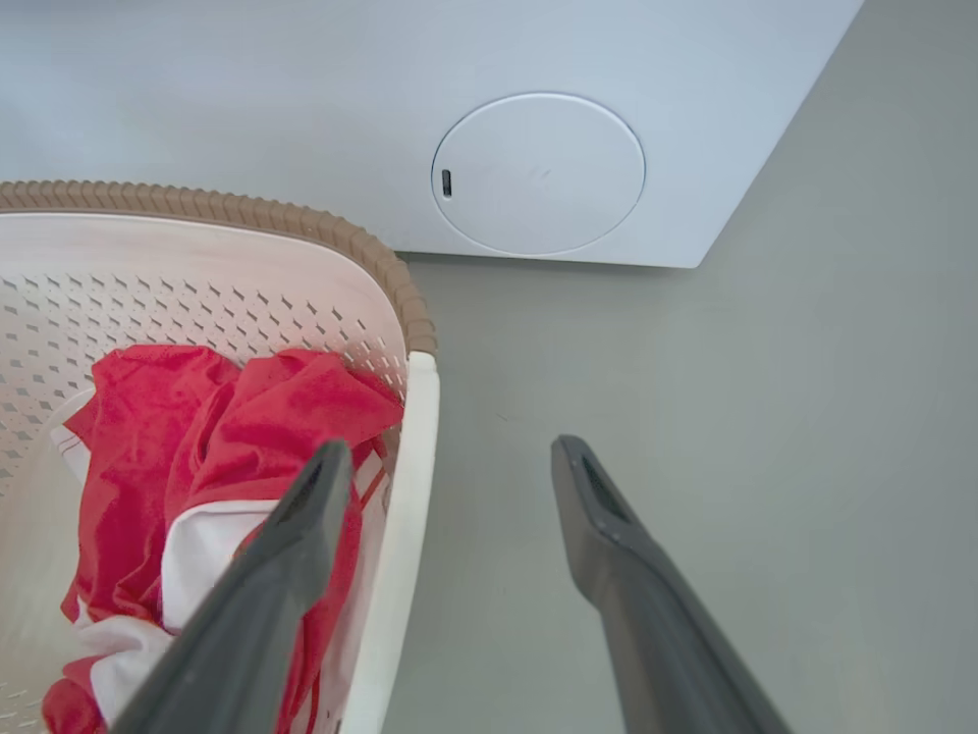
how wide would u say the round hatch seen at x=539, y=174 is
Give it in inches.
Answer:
4.3 in
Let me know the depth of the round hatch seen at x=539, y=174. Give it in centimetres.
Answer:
25.6 cm
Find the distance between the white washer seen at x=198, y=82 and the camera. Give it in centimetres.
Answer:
22.8 cm
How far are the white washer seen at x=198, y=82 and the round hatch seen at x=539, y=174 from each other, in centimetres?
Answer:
17.0 cm
